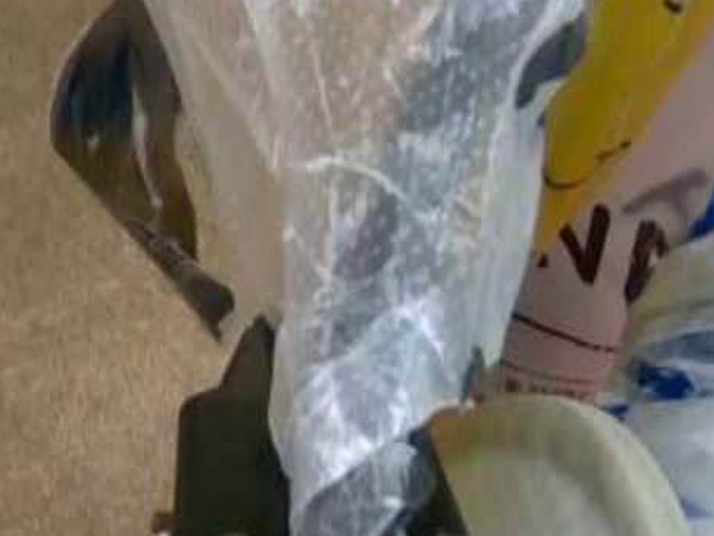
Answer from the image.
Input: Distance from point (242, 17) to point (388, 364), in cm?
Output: 4.0 cm
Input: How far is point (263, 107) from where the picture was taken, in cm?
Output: 10.4 cm
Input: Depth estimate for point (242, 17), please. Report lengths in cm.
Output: 10.6 cm
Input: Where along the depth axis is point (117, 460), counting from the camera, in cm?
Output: 38.3 cm
